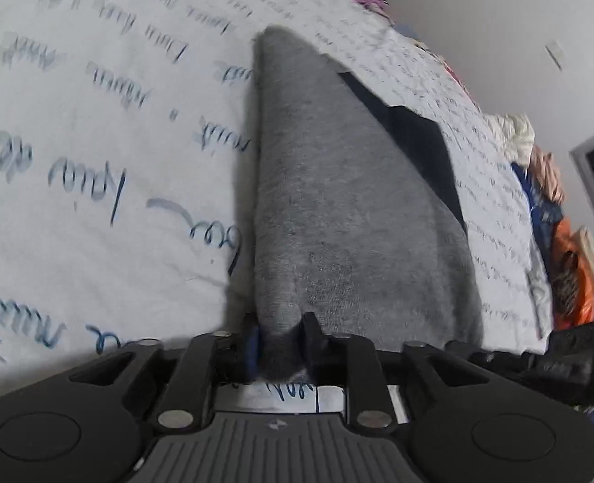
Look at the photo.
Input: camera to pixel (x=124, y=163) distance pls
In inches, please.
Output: 5.4in
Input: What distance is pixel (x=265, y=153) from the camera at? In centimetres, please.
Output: 18.7cm
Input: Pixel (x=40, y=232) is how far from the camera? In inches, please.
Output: 4.0in
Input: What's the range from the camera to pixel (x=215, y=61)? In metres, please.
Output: 0.212m
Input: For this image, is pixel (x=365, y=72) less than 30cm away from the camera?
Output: no
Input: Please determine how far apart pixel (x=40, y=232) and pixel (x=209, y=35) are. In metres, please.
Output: 0.200m
